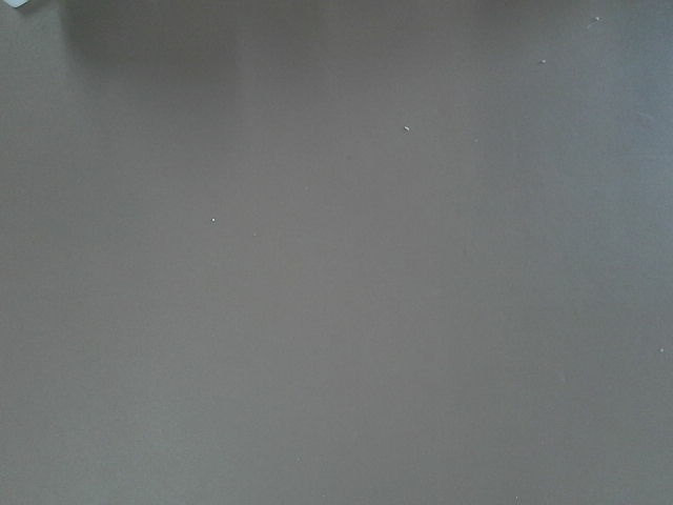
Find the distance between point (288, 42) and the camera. Approx. 0.335 m.
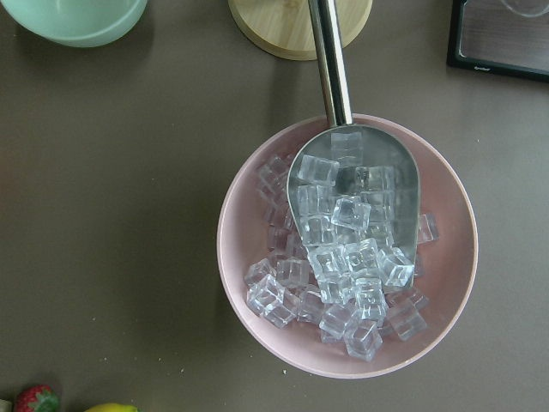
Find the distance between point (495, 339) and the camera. Approx. 0.399 m.
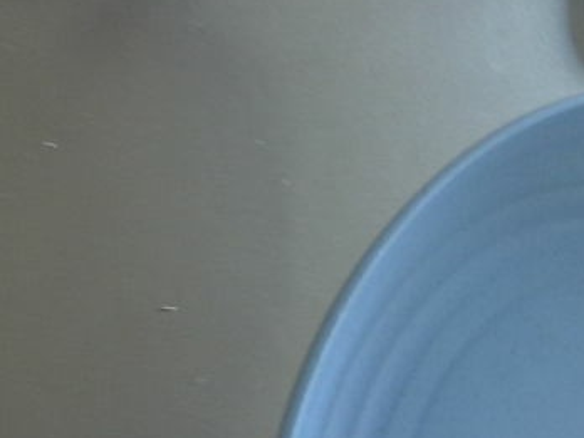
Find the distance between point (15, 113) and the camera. Approx. 0.278 m.
